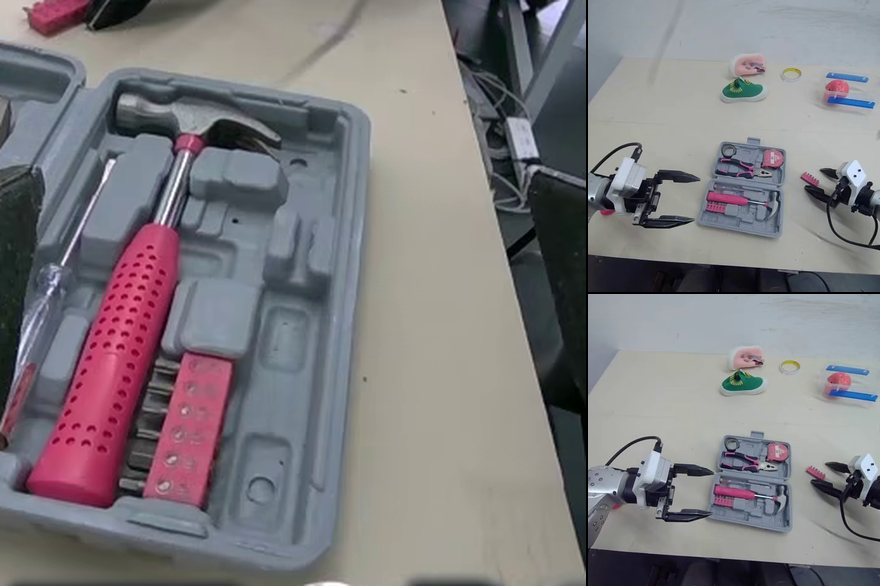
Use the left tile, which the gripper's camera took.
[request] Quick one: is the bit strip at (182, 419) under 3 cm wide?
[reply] Yep.
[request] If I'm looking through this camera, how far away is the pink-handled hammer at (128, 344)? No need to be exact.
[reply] The pink-handled hammer at (128, 344) sits about 20 cm away.
